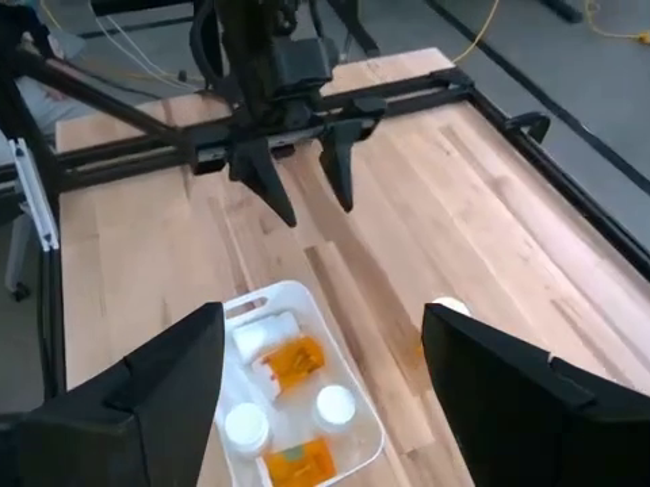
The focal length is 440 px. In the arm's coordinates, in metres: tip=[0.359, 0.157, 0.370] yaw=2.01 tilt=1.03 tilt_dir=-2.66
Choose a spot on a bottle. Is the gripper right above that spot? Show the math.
Bottle: at (245, 425)
Spot straight below the gripper: below the picture
Offset right in the picture ~ -0.070 m
Offset up in the picture ~ 0.064 m
Picture right, in the arm's axes = (cos(yaw), sin(yaw)) = (cos(2.01), sin(2.01)) = (-0.425, 0.905)
Picture up, in the arm's axes = (-sin(yaw), cos(yaw)) = (-0.905, -0.425)
Move = offset right * picture right + offset up * picture up = -0.070 * (-0.425, 0.905) + 0.064 * (-0.905, -0.425) = (-0.028, -0.091) m
Target = tip + move = (0.359, 0.157) + (-0.028, -0.091) = (0.331, 0.066) m
Length of the move = sqrt((-0.028)**2 + (-0.091)**2) = 0.095 m
Lined up (within 0.02 m)? 0.095 >= 0.02, so no
